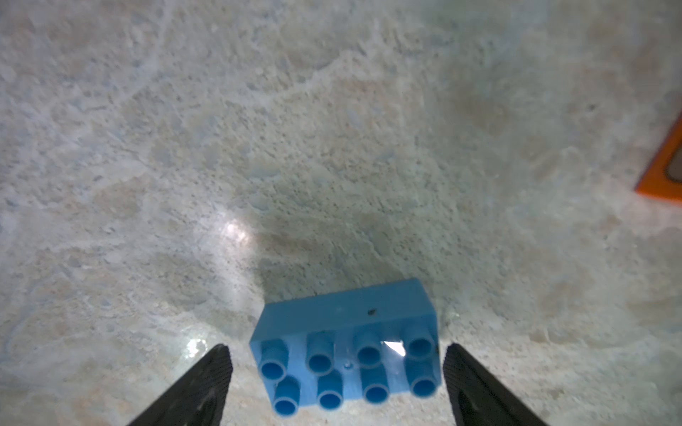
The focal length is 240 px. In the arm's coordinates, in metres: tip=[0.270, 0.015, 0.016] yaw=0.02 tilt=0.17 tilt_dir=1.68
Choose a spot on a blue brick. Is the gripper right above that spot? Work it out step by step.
Blue brick: at (343, 313)
Going straight down, the gripper lands at: (337, 353)
Offset right in the picture ~ 0.002 m
Offset up in the picture ~ 0.020 m
Picture right, in the arm's axes = (cos(yaw), sin(yaw)) = (cos(0.02), sin(0.02)) = (1.000, 0.020)
Picture up, in the arm's axes = (-sin(yaw), cos(yaw)) = (-0.020, 1.000)
Move = offset right * picture right + offset up * picture up = 0.002 * (1.000, 0.020) + 0.020 * (-0.020, 1.000) = (0.002, 0.020) m
New position = tip + move = (0.270, 0.015) + (0.002, 0.020) = (0.272, 0.035) m
Distance to move = sqrt(0.002**2 + 0.020**2) = 0.02010 m
Lined up (within 0.02 m)? 0.02010 >= 0.02, so no
